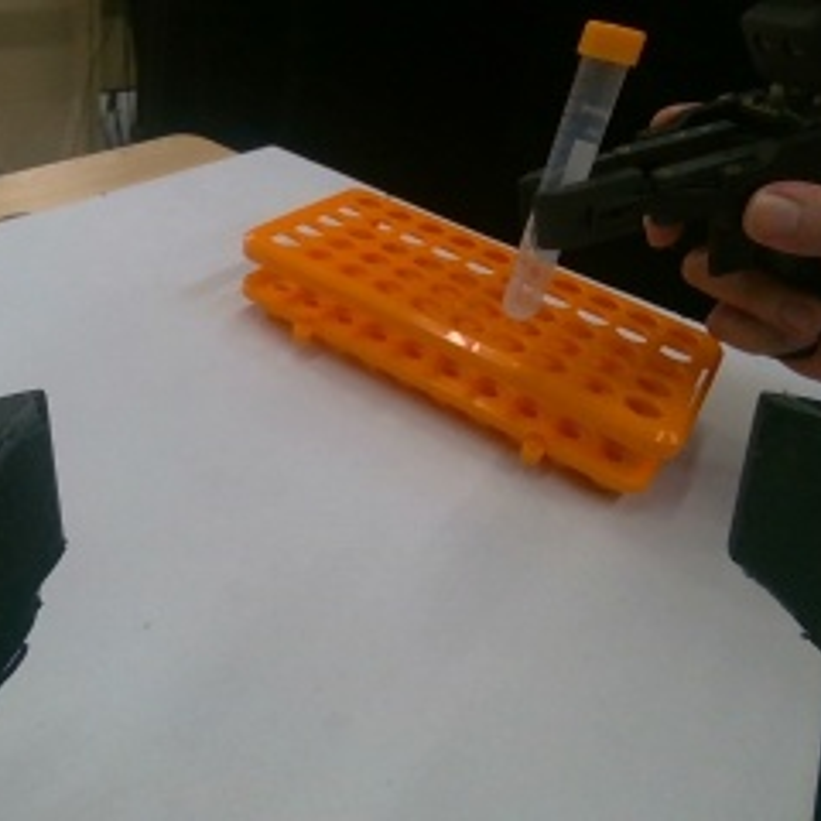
the orange rack real-world length: 9.4 inches.
the tube camera distance: 11.1 inches.
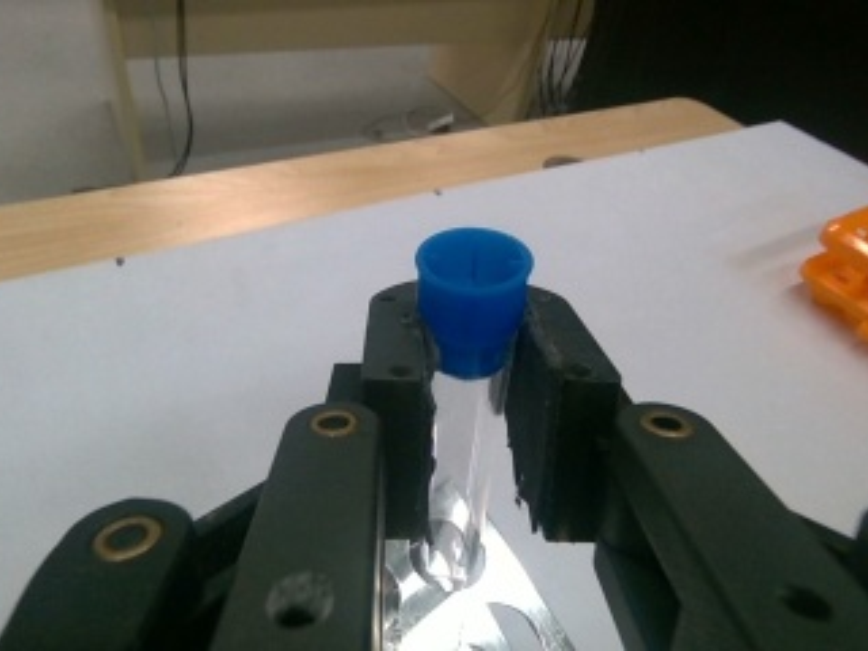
the blue cap real-world length: 1.0 inches.
the blue cap camera distance: 3.6 inches.
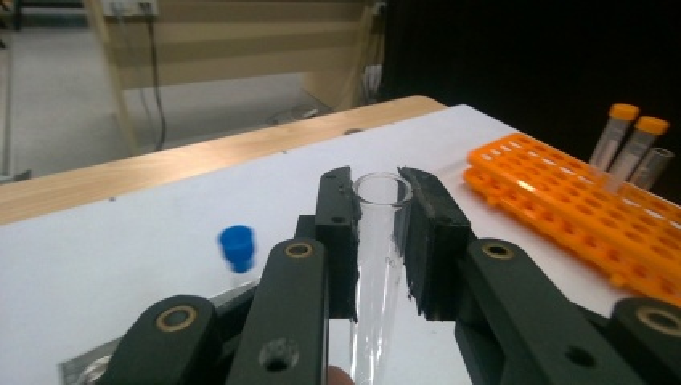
the blue-capped tube real-world length: 0.9 inches.
the blue-capped tube camera distance: 6.2 inches.
